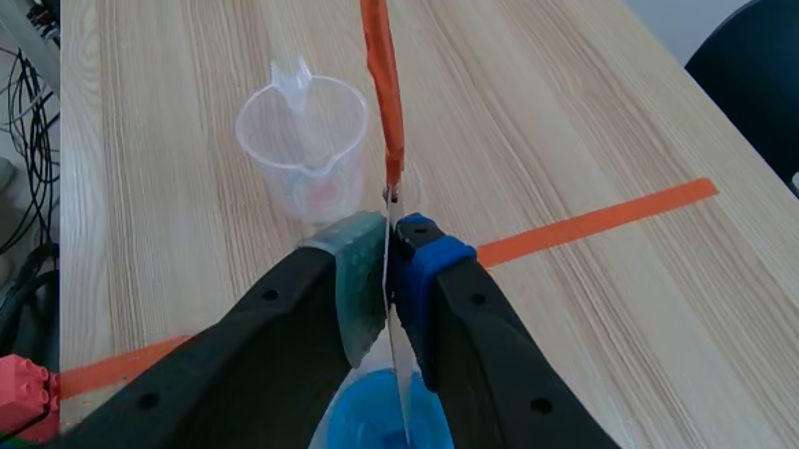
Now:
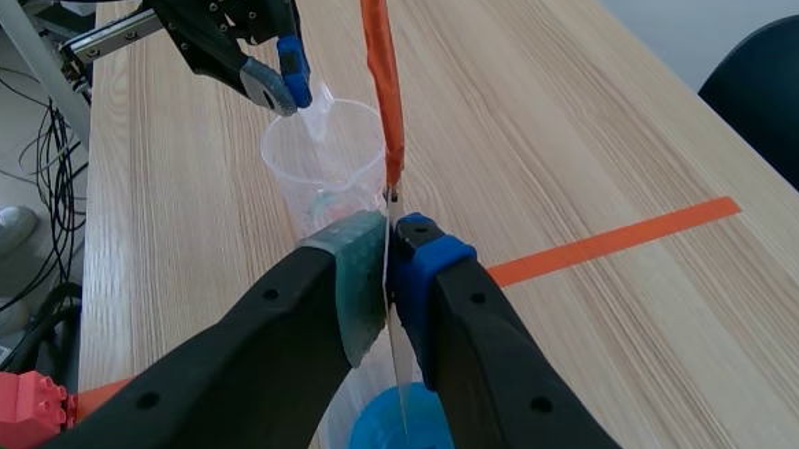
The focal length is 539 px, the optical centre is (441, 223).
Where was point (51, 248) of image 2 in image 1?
[30, 200]
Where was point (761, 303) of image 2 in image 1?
[731, 288]
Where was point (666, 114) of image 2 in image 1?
[652, 89]
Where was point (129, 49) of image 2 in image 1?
[98, 8]
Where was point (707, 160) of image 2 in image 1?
[690, 140]
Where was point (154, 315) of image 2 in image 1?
[133, 294]
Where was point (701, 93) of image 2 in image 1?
[688, 67]
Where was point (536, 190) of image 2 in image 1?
[517, 169]
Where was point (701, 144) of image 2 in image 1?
[684, 122]
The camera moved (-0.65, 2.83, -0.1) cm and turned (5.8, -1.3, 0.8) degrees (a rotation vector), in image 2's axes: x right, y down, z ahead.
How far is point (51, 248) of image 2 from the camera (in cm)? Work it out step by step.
Match in image 1: (30, 200)
Lens distortion: too large to triangulate
Depth by eye ≈ 129.1 cm
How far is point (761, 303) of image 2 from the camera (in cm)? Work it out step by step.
Match in image 1: (731, 288)
Lens distortion: small
With the camera's turn undone = (731, 288) rotated by (-5.8, 1.3, -0.8) degrees = (753, 341)
Shift in y = 341 - 303 = 38 px
Pixels from centre = 341 - 223 = 118 px
Depth = (focal length × move down - pixels from centre × move ahead) / shift = (539 × 2.83 - 118 × (-0.1)) / 38 = (1525.37 - (-11.8)) / 38 = 1537.17 / 38 = 40.5 cm
